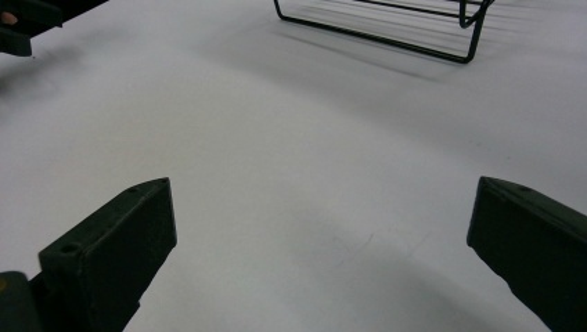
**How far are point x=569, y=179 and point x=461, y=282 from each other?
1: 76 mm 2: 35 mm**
1

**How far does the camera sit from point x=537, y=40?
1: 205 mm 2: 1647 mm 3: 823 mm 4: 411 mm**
1

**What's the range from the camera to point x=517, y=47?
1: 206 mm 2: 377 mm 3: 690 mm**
1

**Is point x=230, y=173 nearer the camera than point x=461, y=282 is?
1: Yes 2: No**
2

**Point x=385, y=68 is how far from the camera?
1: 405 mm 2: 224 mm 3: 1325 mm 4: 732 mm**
2

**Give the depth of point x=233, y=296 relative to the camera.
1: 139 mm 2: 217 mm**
1

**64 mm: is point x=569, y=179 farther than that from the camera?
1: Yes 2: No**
1

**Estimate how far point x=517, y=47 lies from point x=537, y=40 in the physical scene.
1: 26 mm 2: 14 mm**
2

